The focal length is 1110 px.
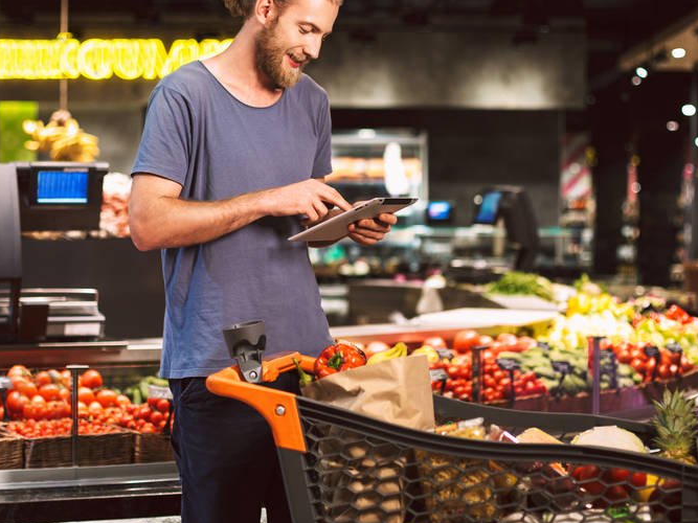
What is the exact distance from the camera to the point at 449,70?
1428cm

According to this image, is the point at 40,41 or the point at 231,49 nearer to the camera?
the point at 231,49

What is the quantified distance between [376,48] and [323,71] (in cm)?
75

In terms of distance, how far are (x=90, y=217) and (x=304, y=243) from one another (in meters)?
2.23

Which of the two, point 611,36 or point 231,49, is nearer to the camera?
point 231,49

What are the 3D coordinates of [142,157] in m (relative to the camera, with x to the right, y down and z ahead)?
(-0.38, -0.19, 2.04)

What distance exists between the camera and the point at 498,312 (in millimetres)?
6191

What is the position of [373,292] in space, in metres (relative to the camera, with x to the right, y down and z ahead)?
(0.23, 0.29, 10.46)

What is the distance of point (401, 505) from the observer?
1.69 metres

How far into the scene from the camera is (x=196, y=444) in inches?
80.4

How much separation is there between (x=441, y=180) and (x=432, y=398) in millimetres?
13098

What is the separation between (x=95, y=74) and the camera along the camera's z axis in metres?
13.2

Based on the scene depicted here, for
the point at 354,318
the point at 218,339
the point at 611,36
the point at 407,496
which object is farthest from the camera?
the point at 611,36

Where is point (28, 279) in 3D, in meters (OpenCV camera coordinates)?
(-1.58, 0.09, 5.56)

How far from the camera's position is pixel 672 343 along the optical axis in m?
5.30

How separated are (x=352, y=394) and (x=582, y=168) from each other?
103 feet

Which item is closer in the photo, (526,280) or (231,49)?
(231,49)

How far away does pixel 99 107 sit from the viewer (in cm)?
1382

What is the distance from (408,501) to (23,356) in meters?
2.41

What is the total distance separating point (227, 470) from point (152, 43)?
1169 cm

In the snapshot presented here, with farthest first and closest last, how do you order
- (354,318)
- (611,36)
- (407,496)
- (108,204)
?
(611,36) → (354,318) → (108,204) → (407,496)

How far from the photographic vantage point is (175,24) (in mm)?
14036

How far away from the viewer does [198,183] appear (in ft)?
6.92
